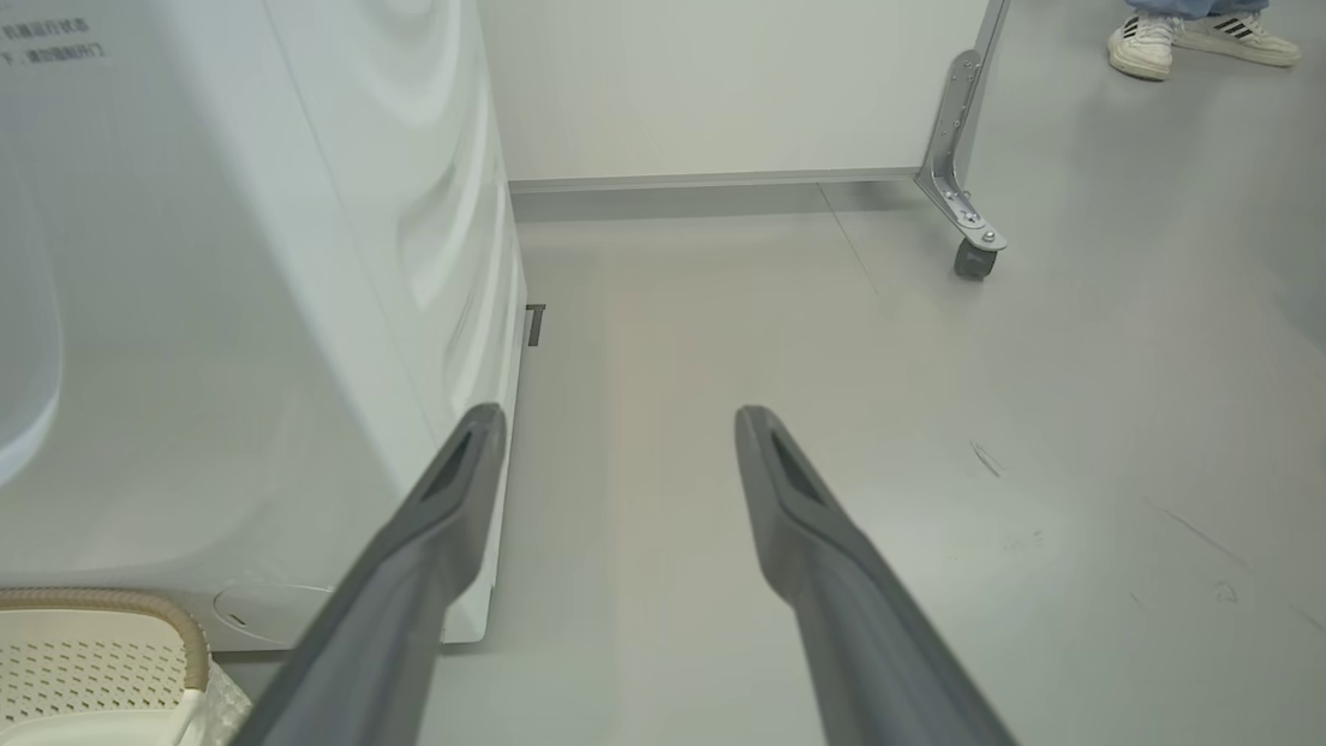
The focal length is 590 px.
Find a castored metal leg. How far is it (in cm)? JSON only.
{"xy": [984, 244], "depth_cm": 70.3}
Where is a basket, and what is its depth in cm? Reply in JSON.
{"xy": [49, 694], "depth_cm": 38.8}
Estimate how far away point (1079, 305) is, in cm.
67.7
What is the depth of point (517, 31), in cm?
67.9
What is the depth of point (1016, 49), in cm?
134.2
